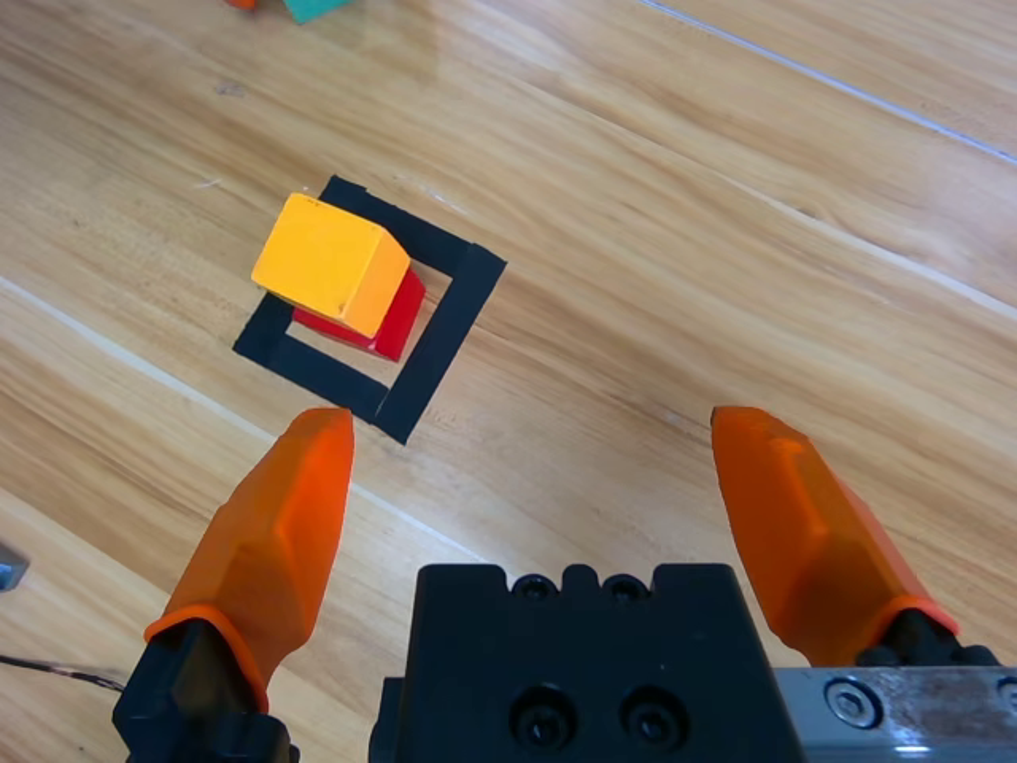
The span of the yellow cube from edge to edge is 52 mm.
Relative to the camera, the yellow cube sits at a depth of 229 mm.
